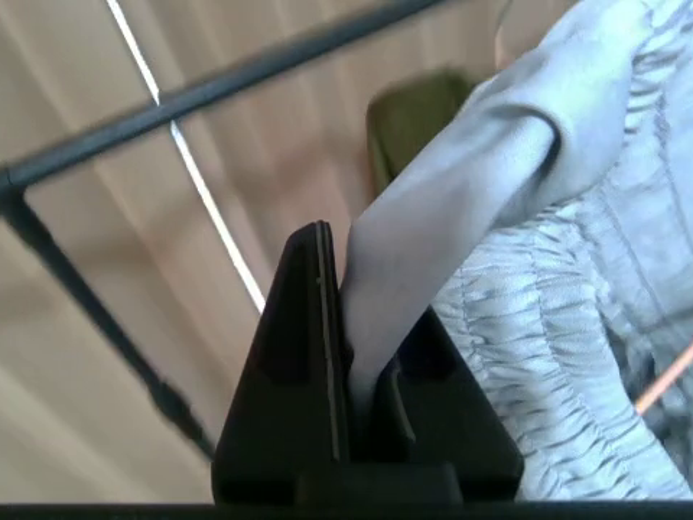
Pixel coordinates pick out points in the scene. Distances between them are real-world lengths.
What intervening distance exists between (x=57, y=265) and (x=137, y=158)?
0.832 feet

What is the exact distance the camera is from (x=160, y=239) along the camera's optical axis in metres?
0.662

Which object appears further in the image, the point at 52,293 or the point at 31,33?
the point at 52,293

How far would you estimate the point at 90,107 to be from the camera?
1.726 ft

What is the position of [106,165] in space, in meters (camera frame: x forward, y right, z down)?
(0.578, -0.312, -0.123)

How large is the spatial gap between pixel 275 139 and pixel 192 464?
75.0cm

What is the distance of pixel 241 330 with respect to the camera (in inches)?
32.39

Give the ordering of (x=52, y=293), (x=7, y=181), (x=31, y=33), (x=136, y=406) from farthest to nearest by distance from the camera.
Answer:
(x=136, y=406) → (x=52, y=293) → (x=31, y=33) → (x=7, y=181)

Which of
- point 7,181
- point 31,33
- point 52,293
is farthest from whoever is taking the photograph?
point 52,293

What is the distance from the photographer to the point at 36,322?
65.6 cm

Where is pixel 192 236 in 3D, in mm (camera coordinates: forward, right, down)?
(682, -230, -36)

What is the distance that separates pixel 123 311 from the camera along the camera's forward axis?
2.313 feet

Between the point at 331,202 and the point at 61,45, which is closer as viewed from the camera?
the point at 61,45

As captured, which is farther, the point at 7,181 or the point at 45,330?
the point at 45,330

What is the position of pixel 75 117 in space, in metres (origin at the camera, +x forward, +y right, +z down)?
(0.527, -0.322, -0.170)

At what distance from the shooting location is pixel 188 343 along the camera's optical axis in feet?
2.578

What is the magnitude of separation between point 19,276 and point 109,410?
32.8cm

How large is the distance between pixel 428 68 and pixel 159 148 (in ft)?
1.333

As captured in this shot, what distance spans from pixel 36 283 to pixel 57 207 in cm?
12.7

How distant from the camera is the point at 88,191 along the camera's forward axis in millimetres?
585

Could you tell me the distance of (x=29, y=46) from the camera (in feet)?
1.545

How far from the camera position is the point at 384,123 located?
0.704 meters

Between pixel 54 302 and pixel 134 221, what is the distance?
17.8cm
